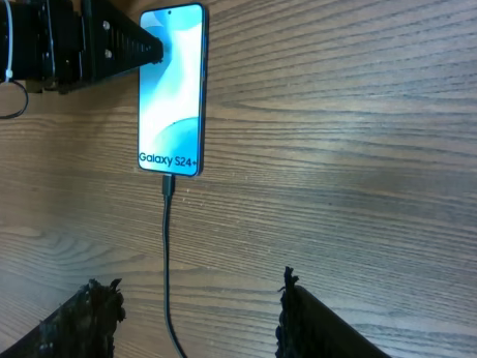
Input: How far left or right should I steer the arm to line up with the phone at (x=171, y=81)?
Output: 3.1 centimetres to the left
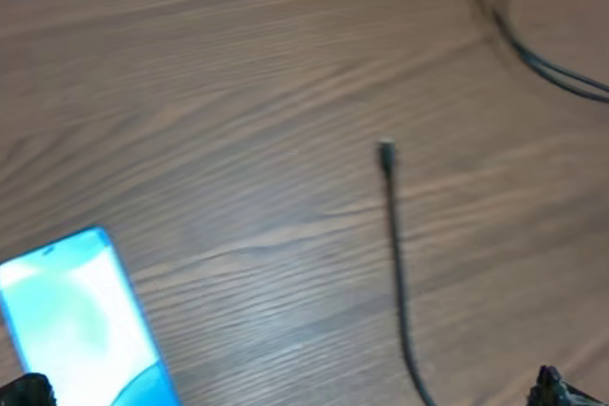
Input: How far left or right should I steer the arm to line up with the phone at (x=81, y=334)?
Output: 13.7 centimetres to the left
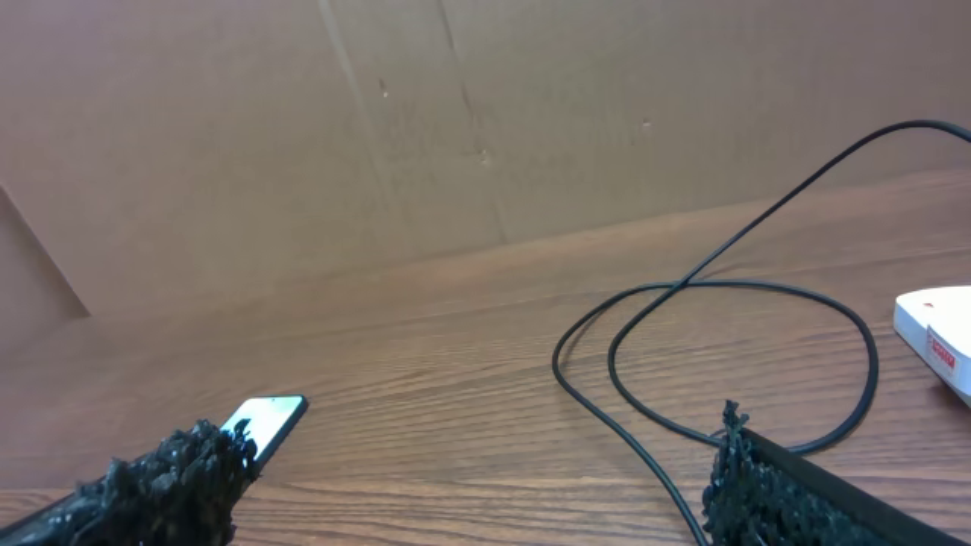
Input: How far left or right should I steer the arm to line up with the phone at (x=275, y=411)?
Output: 18.9 centimetres to the left
